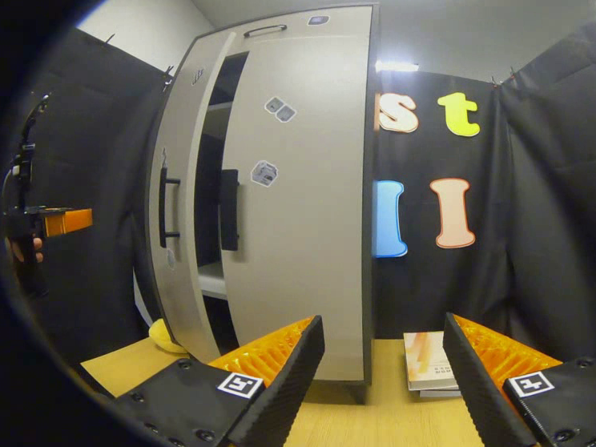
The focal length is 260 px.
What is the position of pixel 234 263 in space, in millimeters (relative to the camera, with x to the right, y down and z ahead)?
(-115, 79, 436)

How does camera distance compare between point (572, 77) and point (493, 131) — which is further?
point (493, 131)

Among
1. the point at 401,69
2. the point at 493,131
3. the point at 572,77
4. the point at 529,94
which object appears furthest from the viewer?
the point at 401,69

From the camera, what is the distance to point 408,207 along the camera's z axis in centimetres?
82.7

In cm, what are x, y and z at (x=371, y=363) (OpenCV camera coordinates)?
(11.4, 30.6, 40.7)

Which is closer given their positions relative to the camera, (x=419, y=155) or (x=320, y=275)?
(x=320, y=275)

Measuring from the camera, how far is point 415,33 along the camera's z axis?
0.904 m

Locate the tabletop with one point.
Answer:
[365,437]

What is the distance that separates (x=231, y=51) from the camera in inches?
18.14

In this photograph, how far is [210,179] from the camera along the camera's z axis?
751 mm

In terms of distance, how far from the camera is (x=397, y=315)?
2.734 feet

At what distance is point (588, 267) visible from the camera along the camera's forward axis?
0.332 metres

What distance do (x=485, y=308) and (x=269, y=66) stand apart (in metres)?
1.133

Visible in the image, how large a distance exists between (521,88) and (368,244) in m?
1.011

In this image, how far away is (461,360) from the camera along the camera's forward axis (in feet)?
0.293

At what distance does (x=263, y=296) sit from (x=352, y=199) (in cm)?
24.5

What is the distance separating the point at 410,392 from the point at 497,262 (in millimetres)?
667

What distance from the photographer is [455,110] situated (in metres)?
0.827
